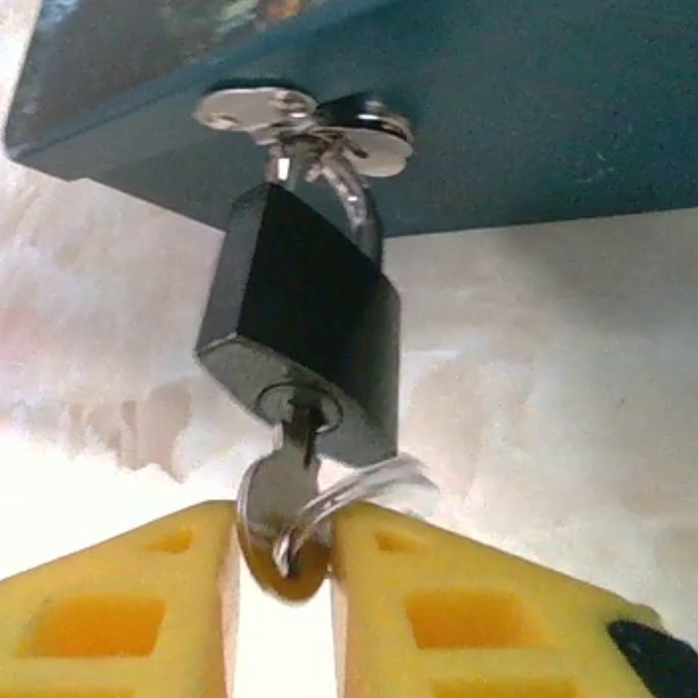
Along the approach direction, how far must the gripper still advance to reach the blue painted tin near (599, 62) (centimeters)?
Approx. 2.1 centimeters.
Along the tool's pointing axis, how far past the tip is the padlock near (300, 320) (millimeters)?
Estimated 12 millimeters.
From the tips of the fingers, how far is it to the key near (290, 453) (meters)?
I'd put it at 0.011 meters.
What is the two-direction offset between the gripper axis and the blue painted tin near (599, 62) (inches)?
The gripper should go 1.4 inches to the right and 2.1 inches up.
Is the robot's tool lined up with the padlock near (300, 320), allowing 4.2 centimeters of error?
yes
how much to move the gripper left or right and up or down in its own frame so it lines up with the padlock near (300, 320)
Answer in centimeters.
Aligning the claw with the padlock near (300, 320) in the gripper frame takes 0.2 centimeters to the right and 2.3 centimeters up.
